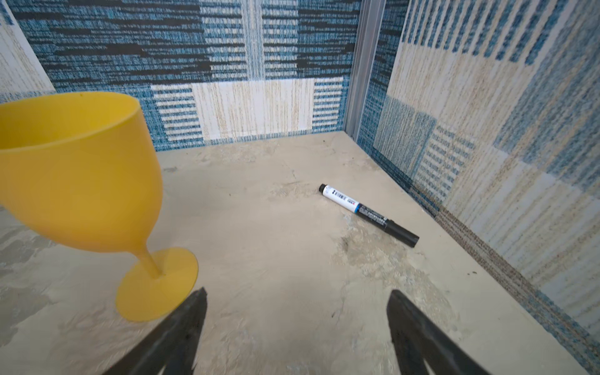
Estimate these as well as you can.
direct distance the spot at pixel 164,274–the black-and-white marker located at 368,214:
25 centimeters
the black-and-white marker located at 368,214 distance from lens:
29 centimeters
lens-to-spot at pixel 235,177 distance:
36 centimeters
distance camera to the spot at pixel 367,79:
47 centimeters
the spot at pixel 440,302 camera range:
21 centimeters
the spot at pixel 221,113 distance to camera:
45 centimeters
